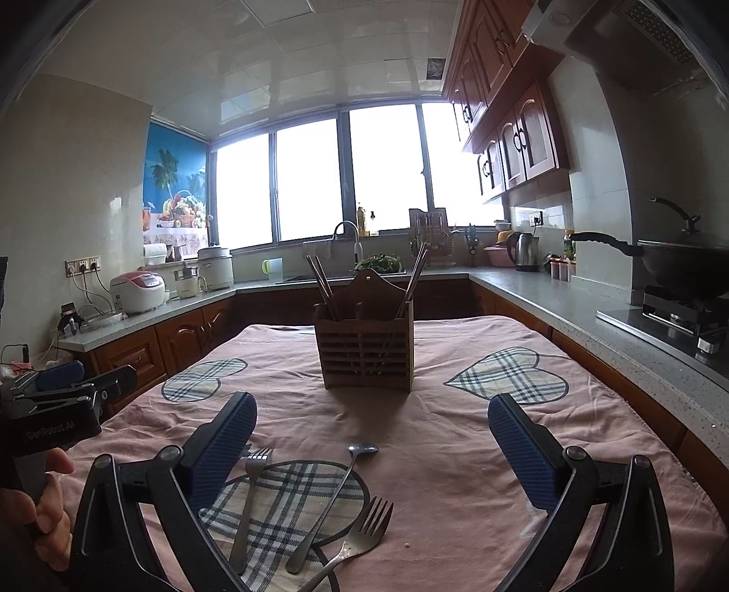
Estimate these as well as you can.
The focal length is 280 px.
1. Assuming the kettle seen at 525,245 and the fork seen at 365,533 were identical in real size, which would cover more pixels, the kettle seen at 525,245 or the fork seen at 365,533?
the fork
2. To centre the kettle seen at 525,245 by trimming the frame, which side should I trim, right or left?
left
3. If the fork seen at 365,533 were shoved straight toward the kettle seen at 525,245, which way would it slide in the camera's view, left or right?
right
